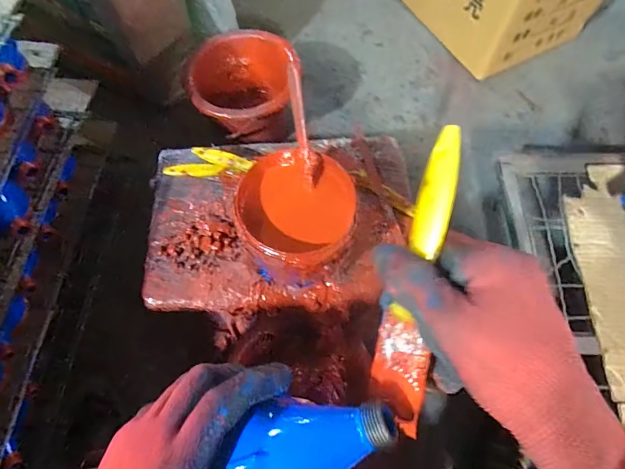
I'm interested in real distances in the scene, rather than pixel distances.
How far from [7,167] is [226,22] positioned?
50.1 cm

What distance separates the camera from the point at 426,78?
994 mm

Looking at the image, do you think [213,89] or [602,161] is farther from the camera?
[213,89]

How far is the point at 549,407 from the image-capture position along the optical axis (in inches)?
7.42

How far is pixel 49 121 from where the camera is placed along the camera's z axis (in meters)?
0.652

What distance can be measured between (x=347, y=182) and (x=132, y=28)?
0.565 metres

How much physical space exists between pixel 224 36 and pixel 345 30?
0.375m

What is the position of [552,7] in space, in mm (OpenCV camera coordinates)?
(496, -469, 870)

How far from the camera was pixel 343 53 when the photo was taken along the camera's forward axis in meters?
1.056

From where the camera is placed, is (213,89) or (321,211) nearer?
(321,211)

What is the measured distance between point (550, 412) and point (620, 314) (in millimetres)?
575

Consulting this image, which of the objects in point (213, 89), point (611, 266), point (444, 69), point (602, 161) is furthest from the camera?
point (444, 69)

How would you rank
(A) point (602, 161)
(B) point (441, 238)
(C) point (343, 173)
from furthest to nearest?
(A) point (602, 161) → (C) point (343, 173) → (B) point (441, 238)

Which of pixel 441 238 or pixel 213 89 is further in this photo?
pixel 213 89

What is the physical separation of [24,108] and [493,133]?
878mm

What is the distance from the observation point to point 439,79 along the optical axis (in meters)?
0.999

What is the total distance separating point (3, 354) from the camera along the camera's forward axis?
1.949 feet

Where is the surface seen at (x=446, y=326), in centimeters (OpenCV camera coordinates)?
(6.6, 4.5, 20.7)

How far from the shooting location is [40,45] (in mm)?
674

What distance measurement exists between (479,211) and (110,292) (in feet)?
2.506

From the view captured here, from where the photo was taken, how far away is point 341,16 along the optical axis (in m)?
1.113

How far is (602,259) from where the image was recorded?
26.41 inches

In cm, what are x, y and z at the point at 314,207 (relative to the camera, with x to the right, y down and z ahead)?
(0.3, -3.4, 53.1)
